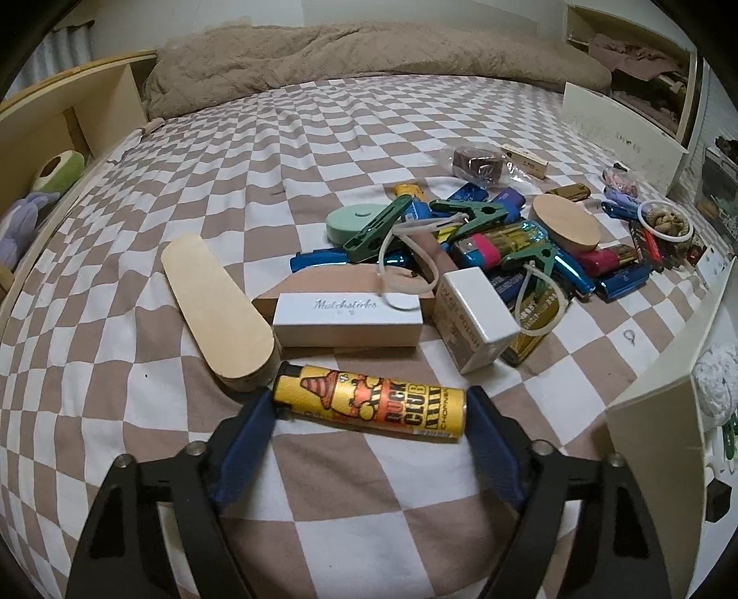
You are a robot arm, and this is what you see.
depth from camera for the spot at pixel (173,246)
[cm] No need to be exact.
16 cm or so.
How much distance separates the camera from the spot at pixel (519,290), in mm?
The depth is 142 mm.
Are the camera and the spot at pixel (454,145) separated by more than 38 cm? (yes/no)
No.
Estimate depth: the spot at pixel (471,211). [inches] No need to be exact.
I'd estimate 6 in.
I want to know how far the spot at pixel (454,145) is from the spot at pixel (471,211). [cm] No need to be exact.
Somewhere around 19 cm.
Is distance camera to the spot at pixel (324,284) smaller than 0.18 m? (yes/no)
Yes.
